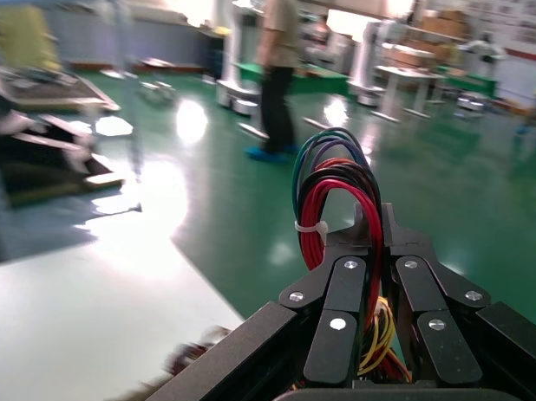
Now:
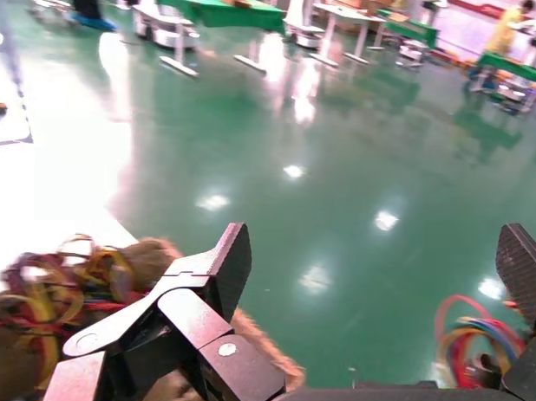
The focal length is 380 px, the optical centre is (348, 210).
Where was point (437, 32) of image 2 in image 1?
[496, 83]
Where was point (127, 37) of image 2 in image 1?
[212, 108]
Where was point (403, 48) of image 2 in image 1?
[462, 100]
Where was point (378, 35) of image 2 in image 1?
[436, 89]
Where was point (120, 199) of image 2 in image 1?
[205, 259]
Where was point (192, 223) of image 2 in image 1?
[268, 280]
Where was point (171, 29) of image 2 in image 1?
[249, 98]
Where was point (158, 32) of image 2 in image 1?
[237, 102]
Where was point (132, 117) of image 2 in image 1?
[215, 179]
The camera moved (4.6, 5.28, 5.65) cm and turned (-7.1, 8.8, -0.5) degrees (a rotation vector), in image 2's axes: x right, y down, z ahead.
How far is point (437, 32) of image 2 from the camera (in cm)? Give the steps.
Same point in image 1: (496, 83)
Lens distortion: small
With the camera's turn undone = (496, 83) rotated by (7.1, -8.8, 0.5) degrees = (439, 37)
Disparity in y = 37 - 32 = 5 px, too small to triangulate
Estimated depth ~ 590.6 cm
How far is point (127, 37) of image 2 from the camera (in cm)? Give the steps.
Same point in image 1: (212, 108)
Lens distortion: small
With the camera's turn undone = (212, 108) rotated by (7.1, -8.8, 0.5) degrees = (135, 44)
Disparity in x = 135 - 127 = 8 px, too small to triangulate
Estimated depth ~ 388.6 cm
